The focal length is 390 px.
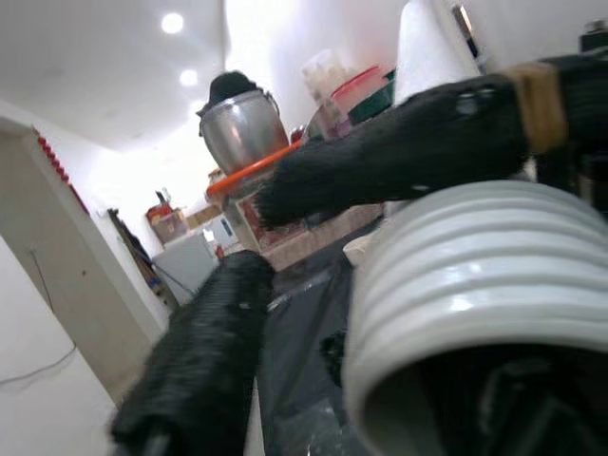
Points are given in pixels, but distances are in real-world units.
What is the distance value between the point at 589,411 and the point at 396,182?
0.052 meters

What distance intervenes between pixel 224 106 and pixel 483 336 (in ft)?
4.180

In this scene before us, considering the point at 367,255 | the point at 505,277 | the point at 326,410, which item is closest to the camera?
the point at 505,277

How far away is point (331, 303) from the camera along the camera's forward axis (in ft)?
2.077

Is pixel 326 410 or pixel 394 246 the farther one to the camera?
pixel 326 410

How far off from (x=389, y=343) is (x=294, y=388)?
1.396 feet

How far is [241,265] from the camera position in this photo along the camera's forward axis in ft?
0.301

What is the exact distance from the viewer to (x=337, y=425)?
1.190 ft

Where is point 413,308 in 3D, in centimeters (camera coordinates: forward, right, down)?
(6.8, 1.8, 1.4)

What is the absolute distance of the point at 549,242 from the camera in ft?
0.219

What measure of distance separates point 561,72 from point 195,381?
0.092 metres

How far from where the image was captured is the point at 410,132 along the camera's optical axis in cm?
8.1

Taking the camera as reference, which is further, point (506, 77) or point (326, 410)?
point (326, 410)

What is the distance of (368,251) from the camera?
88mm

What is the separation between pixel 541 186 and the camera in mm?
77

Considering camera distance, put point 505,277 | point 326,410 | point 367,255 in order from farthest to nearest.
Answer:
1. point 326,410
2. point 367,255
3. point 505,277

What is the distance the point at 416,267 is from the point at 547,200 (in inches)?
1.14

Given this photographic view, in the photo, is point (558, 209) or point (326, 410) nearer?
point (558, 209)

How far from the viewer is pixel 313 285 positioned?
748 mm

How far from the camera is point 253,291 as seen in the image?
86 millimetres

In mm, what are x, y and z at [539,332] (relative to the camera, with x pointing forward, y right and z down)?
(57, 34, 15)

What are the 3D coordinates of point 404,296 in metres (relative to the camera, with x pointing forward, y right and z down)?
(0.071, 0.018, 0.012)

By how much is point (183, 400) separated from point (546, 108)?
0.288 ft
